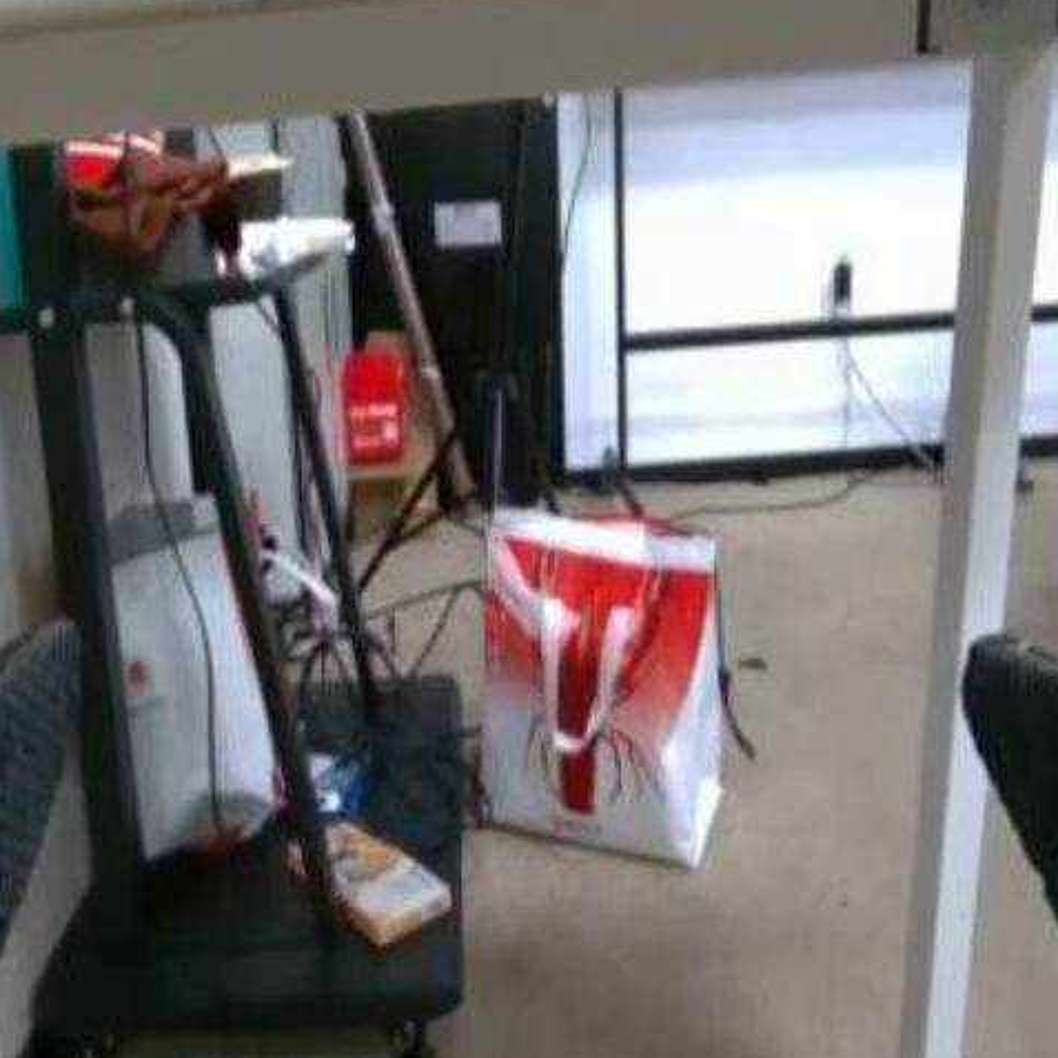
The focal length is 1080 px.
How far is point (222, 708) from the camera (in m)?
1.167
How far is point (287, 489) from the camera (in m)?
1.913
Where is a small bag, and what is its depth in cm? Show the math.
Location: (602, 744)
Edges: (487, 686), (719, 690)
Size in pixels = sqrt((719 - 487)^2 + (690 - 686)^2) = 232 px
Actual size: about 29.4 cm
Depth = focal length * actual size / size in pixels = 1080 * 29.4 / 232 = 136.9 cm
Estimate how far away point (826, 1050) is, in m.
1.060
